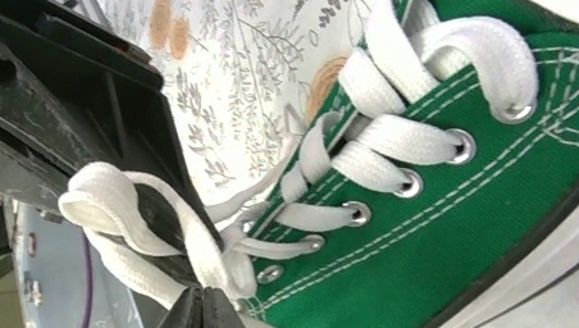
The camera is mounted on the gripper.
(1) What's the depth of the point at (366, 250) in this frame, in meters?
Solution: Approx. 0.172 m.
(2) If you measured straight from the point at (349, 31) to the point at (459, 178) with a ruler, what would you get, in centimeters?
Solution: Approx. 11.3 cm.
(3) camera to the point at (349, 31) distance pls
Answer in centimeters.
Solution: Approx. 24.7 cm.
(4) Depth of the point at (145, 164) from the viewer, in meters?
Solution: Approx. 0.183 m.
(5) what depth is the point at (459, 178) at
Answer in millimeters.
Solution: Approx. 152 mm.
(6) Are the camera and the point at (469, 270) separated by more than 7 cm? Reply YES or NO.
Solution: YES.
